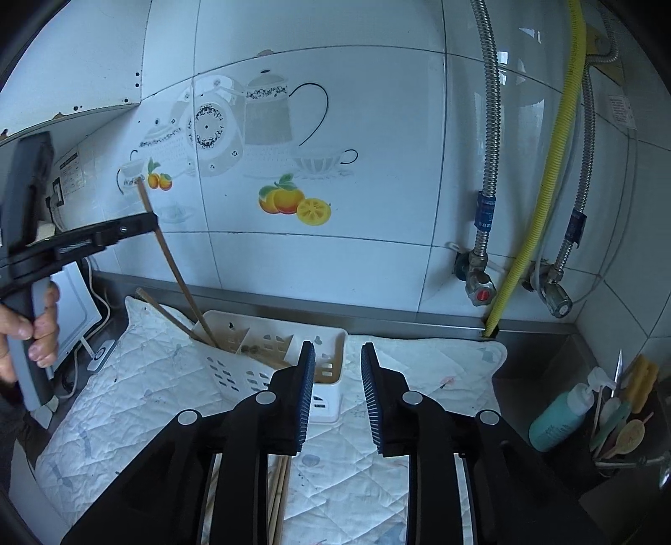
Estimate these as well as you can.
Q1. Tell me the distance from the viewpoint to the surface at (279, 212).
A1. ~13.1 inches

Q2. How far is the surface at (533, 156) from me, looking through this camera?
A2. ~8.6 inches

Q3. farther from camera: the surface at (142, 330) or the surface at (553, 280)?
A3. the surface at (142, 330)

Q4. how far is it the surface at (553, 280) to the surface at (142, 330)
A4. ~30.8 inches

Q5. How far is the surface at (201, 106) to the surface at (533, 156)?
A5. ~17.5 inches

Q6. With the surface at (306, 491) as zero, what's the depth of the surface at (228, 380)?
A6. ~2.7 inches

Q7. Please verify whether the lens is less than 5.4 inches from the surface at (201, 106).
A7. no

